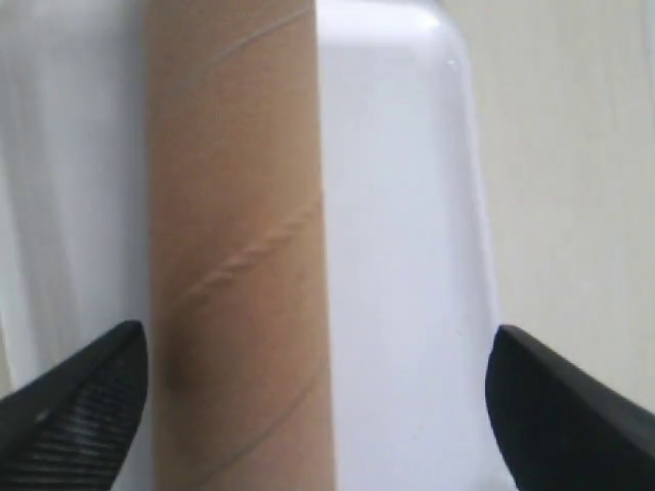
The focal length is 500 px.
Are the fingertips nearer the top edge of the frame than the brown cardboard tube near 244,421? yes
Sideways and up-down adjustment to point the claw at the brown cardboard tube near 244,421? left by 20 mm, down by 20 mm
